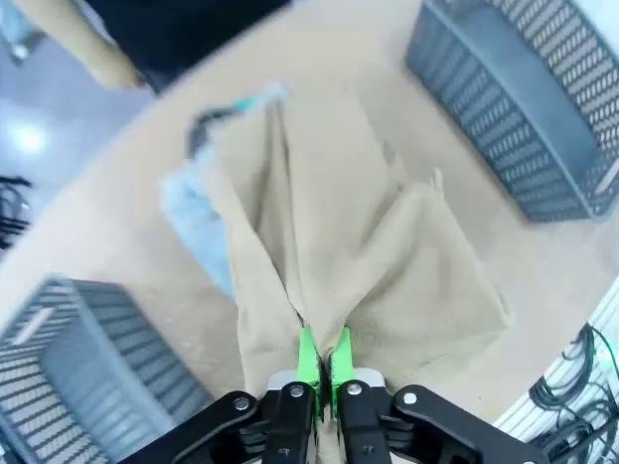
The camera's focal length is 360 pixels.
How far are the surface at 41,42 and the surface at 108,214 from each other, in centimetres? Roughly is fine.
Best guess: 173 cm.

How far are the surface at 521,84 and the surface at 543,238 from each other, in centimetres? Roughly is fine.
Best guess: 21 cm.

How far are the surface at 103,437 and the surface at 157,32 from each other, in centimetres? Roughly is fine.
Best guess: 56 cm.

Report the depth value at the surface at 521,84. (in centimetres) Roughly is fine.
I'd say 41 cm.

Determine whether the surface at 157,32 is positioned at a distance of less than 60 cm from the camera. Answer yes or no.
Yes

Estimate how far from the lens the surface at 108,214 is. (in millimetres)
Close to 396 mm.

